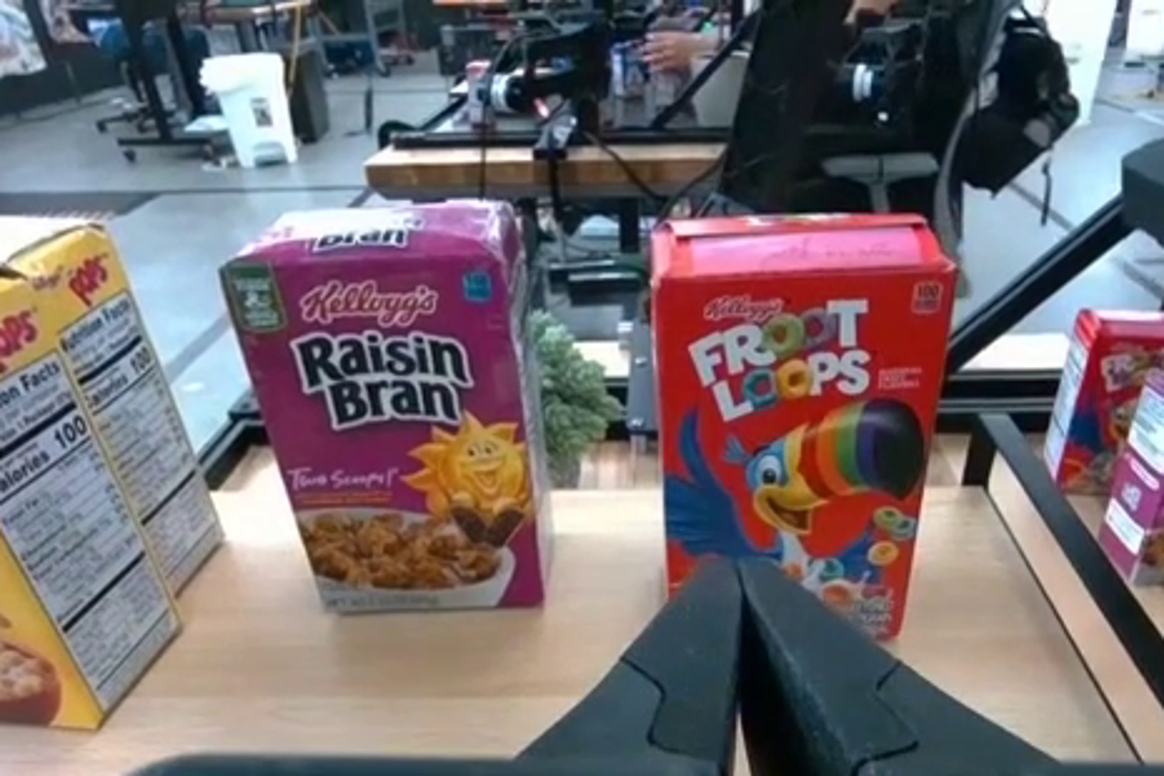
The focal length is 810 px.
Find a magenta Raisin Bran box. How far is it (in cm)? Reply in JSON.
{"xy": [376, 299], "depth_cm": 21.1}
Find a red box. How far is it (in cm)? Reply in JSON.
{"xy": [799, 299], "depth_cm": 19.6}
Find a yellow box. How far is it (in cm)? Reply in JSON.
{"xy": [38, 516], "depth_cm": 20.7}
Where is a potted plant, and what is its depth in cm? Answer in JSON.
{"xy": [576, 401], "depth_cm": 50.4}
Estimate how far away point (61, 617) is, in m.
0.216
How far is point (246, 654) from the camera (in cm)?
25.6
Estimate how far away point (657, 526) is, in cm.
31.3
